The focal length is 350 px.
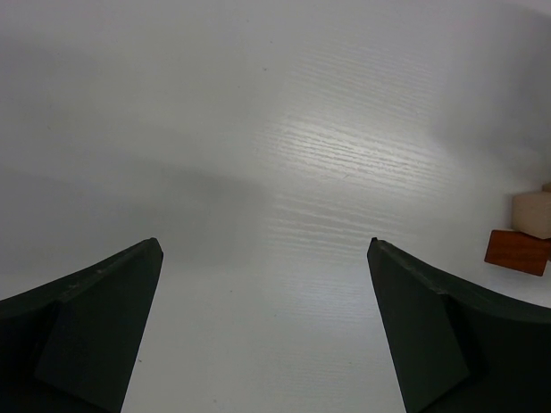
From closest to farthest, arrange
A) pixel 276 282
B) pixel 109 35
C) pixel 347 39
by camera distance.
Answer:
pixel 109 35 → pixel 347 39 → pixel 276 282

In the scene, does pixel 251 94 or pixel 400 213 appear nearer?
pixel 251 94

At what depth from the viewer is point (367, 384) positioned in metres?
0.305

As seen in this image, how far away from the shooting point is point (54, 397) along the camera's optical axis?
8.1cm

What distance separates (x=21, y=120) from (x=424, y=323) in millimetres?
242

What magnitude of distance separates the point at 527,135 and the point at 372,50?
151 mm

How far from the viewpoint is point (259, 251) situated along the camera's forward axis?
0.258 meters

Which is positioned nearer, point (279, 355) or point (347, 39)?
point (347, 39)

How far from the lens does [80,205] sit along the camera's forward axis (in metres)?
0.228

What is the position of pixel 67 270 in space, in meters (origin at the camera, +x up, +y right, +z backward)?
(-0.043, -0.140, -0.235)

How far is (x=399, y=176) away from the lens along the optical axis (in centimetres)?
26.6

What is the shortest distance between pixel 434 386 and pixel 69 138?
231 mm

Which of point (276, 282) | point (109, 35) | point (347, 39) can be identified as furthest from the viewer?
point (276, 282)

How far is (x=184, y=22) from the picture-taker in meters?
0.215

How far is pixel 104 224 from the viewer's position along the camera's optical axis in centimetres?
23.3

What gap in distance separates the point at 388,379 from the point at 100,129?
1.000ft

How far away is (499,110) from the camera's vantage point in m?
0.269

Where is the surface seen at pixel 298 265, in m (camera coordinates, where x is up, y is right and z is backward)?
(-0.045, 0.018, -0.267)

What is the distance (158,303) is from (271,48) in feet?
0.636

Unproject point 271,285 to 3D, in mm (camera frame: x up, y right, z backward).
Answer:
(-60, -3, -266)

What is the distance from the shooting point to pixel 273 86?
23.4 cm

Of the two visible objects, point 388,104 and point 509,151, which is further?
point 509,151

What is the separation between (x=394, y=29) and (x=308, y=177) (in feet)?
0.388
